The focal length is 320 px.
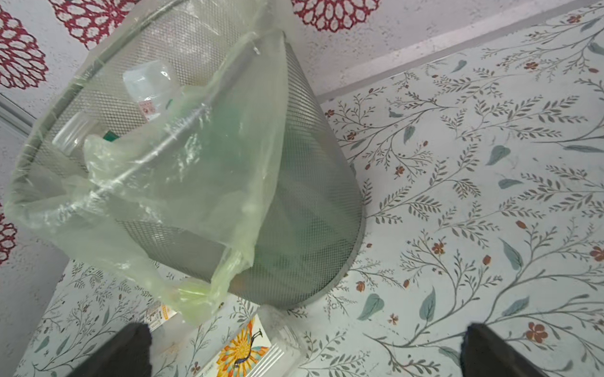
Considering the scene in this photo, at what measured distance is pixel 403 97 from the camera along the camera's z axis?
0.500m

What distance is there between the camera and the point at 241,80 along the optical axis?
0.640ft

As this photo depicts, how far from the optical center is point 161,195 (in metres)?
0.187

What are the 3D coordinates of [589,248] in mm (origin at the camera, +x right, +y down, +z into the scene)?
(267, 51, 299)

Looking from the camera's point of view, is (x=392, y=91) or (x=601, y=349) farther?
(x=392, y=91)

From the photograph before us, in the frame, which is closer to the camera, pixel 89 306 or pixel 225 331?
pixel 225 331

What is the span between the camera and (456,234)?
1.186 ft

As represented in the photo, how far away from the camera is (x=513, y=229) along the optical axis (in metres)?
0.337

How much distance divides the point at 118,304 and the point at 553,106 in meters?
0.697

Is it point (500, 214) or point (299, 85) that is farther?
point (500, 214)

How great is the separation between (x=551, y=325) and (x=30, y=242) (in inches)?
36.00

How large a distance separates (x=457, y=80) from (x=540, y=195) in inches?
7.96

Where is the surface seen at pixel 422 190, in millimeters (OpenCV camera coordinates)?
(153, 2, 406)

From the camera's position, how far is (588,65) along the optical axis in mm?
382

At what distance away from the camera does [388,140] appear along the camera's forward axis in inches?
18.54

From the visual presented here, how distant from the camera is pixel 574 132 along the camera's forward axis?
353 mm

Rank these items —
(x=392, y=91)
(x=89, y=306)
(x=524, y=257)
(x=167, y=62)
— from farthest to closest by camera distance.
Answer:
(x=89, y=306) → (x=392, y=91) → (x=167, y=62) → (x=524, y=257)

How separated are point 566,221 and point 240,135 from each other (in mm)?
328

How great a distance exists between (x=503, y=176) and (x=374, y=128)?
19.1 cm

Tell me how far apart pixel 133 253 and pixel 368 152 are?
339mm

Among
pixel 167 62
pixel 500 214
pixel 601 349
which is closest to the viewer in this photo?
pixel 601 349

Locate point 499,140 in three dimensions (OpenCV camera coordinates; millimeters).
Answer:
(245, -57, 391)

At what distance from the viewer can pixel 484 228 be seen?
13.78 inches
